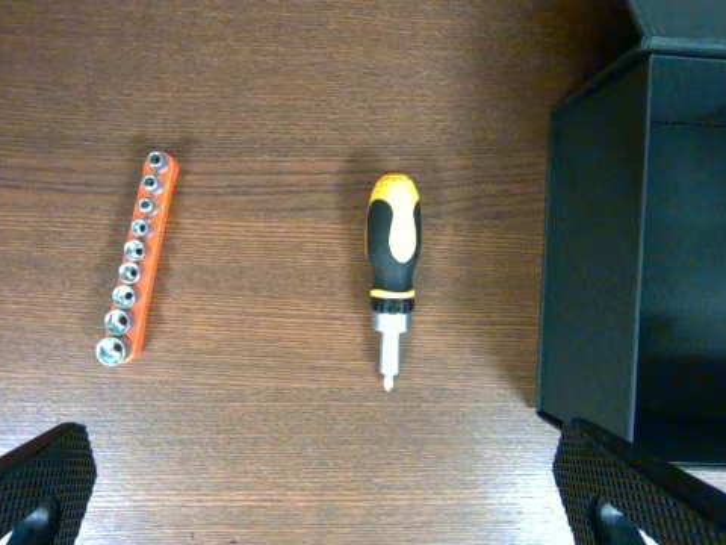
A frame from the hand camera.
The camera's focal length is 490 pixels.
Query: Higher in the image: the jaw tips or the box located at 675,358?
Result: The box located at 675,358.
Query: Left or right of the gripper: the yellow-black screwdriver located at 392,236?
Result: Right.
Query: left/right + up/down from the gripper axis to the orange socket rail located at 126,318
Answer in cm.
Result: 11.1 centimeters left / 6.9 centimeters down.
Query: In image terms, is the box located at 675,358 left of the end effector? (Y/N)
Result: N.
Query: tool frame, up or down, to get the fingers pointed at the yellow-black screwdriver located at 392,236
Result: Down.
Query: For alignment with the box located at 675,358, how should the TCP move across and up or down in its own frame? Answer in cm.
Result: 20.7 centimeters right / 10.0 centimeters down.
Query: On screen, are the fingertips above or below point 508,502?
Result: Above.
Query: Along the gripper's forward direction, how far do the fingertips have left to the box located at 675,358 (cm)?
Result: Roughly 16.8 centimeters.
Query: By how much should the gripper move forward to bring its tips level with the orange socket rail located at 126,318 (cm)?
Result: Roughly 16.0 centimeters.
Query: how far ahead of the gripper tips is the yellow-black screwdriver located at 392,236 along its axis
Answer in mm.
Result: Roughly 170 millimeters.
